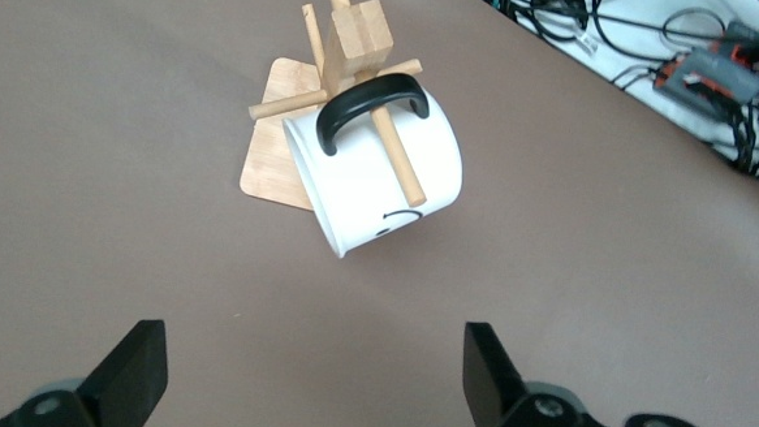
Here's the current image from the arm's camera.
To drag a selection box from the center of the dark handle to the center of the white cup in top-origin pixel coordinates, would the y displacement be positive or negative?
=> Positive.
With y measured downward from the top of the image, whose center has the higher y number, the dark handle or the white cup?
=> The white cup.
